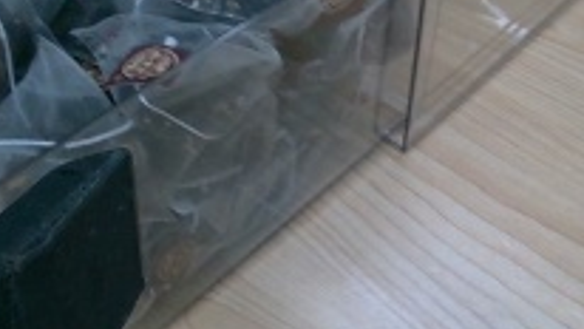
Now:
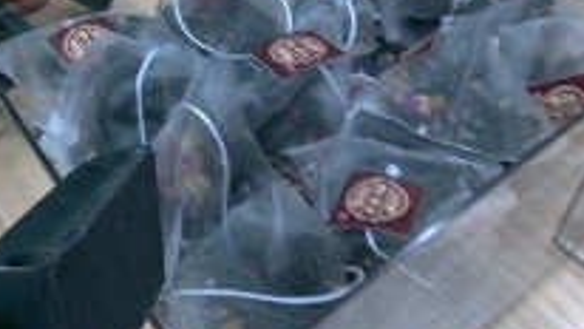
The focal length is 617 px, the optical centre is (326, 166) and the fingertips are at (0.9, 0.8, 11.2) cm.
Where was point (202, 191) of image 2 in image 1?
out of view
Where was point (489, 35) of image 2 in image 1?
out of view
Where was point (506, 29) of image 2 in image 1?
out of view
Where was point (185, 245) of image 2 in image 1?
out of view
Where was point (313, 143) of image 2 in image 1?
[97, 23]
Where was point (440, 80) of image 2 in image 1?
out of view
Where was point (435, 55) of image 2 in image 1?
out of view
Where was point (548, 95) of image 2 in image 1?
out of view
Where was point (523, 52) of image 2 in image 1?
out of view
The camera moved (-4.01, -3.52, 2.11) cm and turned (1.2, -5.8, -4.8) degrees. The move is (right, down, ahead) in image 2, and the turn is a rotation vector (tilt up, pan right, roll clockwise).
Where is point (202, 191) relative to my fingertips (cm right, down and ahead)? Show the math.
In image 1: out of view, so can't triangulate
Depth by eye ≈ 14.9 cm
Right of the camera = (x − centre x) × depth ÷ focal length = (202 − 326) × 14.9 ÷ 617 = -3.0 cm
Down from the camera = (y − centre y) × depth ÷ focal length = (191 − 166) × 14.9 ÷ 617 = 0.6 cm
Offset = (right, down, depth) − fingertips = (-3.0, 0.6, 14.9) − (0.9, 0.8, 11.2) = (-3.9, -0.2, 3.7) cm
Between the fingers? no
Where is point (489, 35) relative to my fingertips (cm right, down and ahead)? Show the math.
In image 1: out of view, so can't triangulate
Depth by eye ≈ 15.8 cm
Right of the camera = (x − centre x) × depth ÷ focal length = (489 − 326) × 15.8 ÷ 617 = 4.2 cm
Down from the camera = (y − centre y) × depth ÷ focal length = (35 − 166) × 15.8 ÷ 617 = -3.4 cm
Offset = (right, down, depth) − fingertips = (4.2, -3.4, 15.8) − (0.9, 0.8, 11.2) = (3.3, -4.2, 4.6) cm
Between the fingers? no
